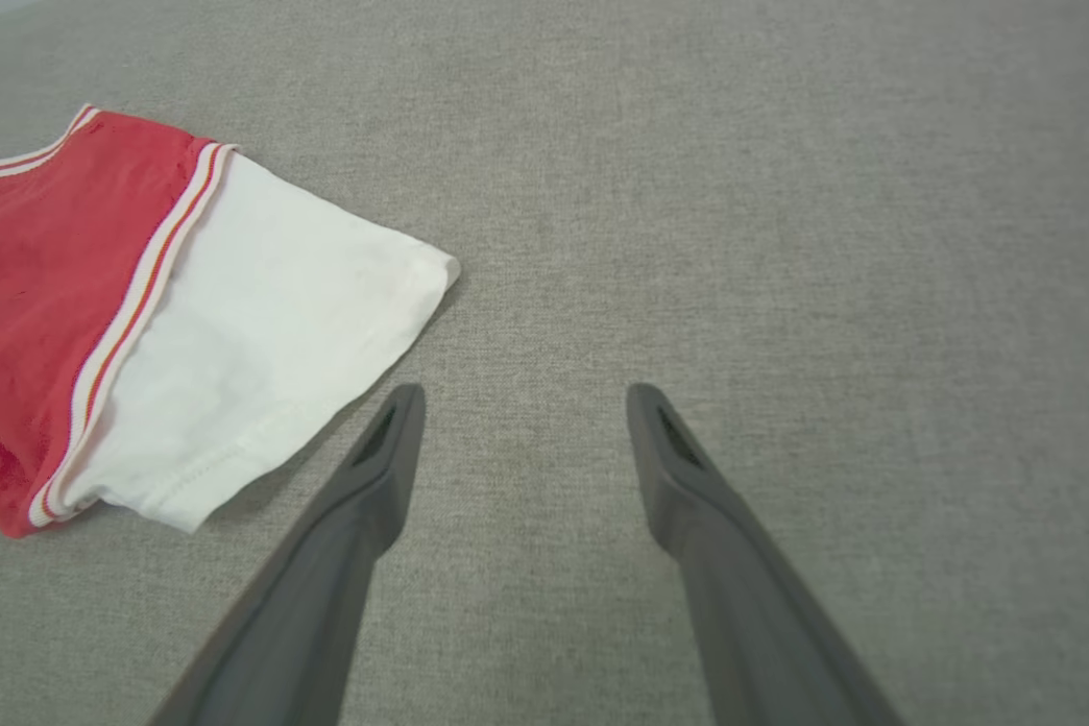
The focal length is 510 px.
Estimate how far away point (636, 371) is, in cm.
16.1
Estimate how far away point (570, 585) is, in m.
0.145
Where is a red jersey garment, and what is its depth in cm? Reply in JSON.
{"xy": [14, 248], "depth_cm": 22.0}
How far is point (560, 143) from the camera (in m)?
0.199
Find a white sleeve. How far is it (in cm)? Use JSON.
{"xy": [306, 290], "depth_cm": 18.4}
